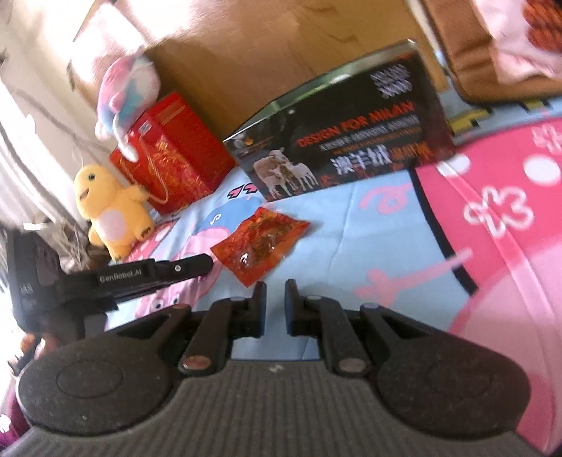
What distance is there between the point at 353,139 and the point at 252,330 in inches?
6.13

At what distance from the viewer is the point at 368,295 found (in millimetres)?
128

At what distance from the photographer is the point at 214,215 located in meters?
0.356

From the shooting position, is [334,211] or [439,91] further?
[439,91]

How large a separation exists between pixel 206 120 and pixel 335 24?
0.308 metres

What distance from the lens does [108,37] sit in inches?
14.54

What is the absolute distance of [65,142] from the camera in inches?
24.21

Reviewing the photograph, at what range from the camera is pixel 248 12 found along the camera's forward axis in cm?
28.6

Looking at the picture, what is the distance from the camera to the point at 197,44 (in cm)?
35.4

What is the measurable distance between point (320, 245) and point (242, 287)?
0.068 meters

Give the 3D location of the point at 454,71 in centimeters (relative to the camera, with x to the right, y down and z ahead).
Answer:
(23.8, -20.7, 24.0)

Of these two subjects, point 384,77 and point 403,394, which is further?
point 384,77

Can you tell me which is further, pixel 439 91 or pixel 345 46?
pixel 345 46

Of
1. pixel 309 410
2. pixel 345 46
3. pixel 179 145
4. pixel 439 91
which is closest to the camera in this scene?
pixel 309 410

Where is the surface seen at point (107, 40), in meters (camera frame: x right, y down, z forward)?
(-0.372, -0.413, 0.375)

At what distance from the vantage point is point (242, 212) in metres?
0.308

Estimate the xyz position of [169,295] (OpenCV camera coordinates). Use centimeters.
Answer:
(-11.7, 7.5, 26.5)

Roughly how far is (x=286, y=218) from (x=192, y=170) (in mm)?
279

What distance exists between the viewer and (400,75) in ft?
0.436

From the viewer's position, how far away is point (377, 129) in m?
0.169

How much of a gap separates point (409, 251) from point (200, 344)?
0.380 feet

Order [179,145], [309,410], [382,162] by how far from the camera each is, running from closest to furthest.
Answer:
[309,410]
[382,162]
[179,145]

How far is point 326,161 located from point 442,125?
100 mm
